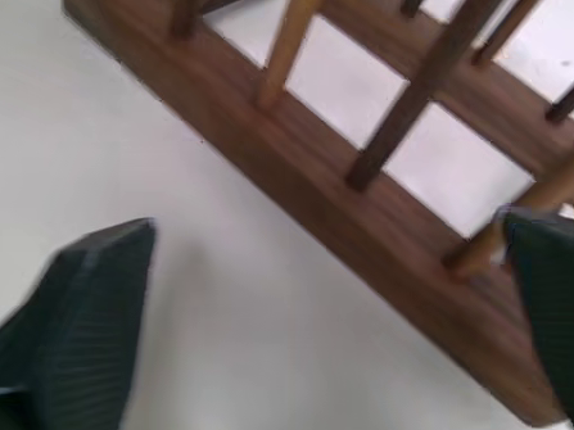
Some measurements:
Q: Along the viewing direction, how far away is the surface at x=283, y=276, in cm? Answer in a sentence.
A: From the viewpoint of this photo, the surface at x=283, y=276 is 14.2 centimetres away.
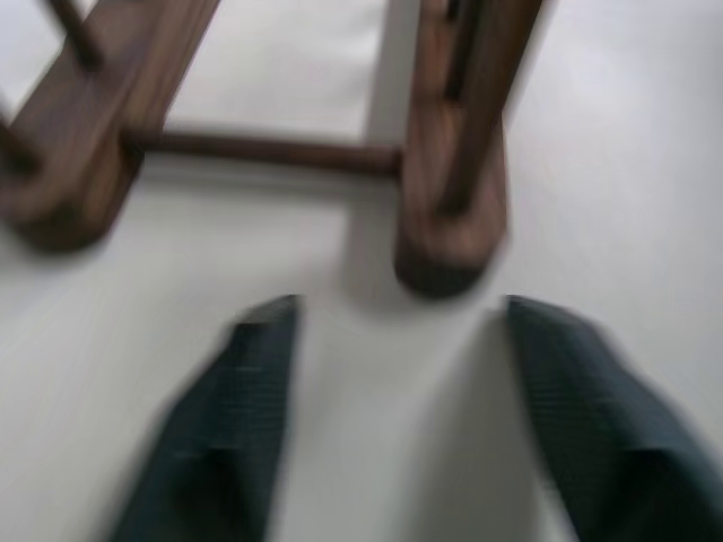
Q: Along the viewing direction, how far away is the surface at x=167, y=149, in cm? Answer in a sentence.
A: From the viewpoint of this photo, the surface at x=167, y=149 is 11.9 centimetres away.
